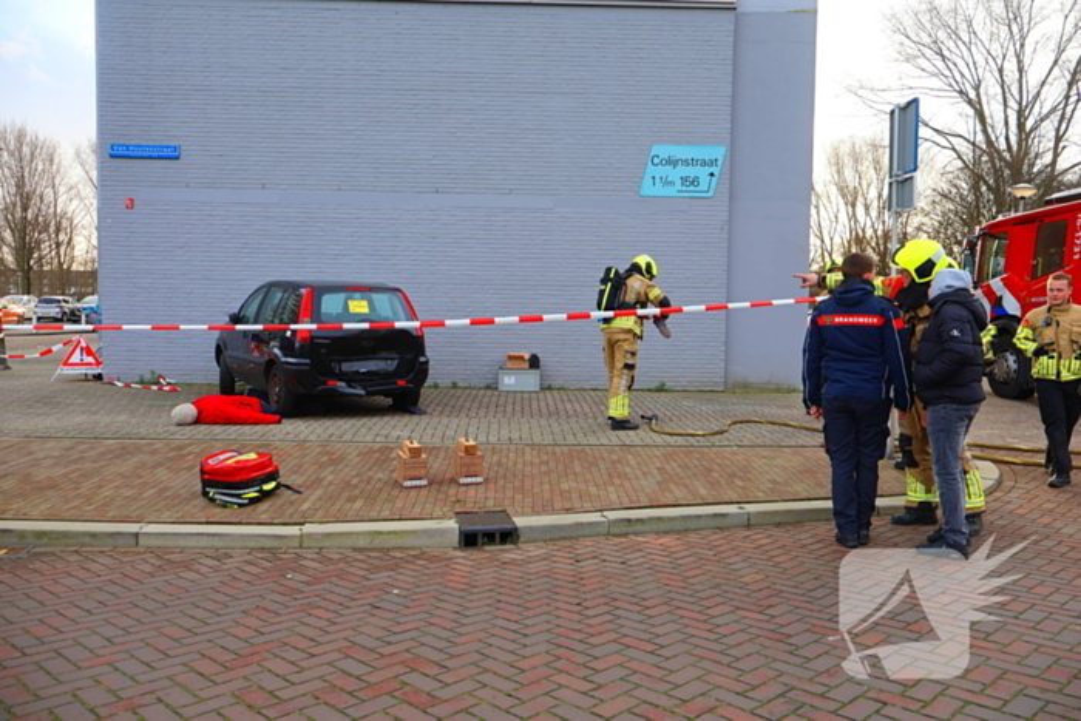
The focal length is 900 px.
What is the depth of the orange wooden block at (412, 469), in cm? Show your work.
Endpoints: (412, 456), (412, 487)
Physical size ≈ 24.5 cm
Size in pixels = 487 - 456 = 31 px
Distance = focal length × physical size / size in pixels = 900 × 24.5 / 31 = 711.3 cm
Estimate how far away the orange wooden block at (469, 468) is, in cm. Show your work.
Endpoints: (469, 453), (469, 484)
Physical size ≈ 24.9 cm
Size in pixels = 484 - 453 = 31 px
Distance = focal length × physical size / size in pixels = 900 × 24.9 / 31 = 722.9 cm
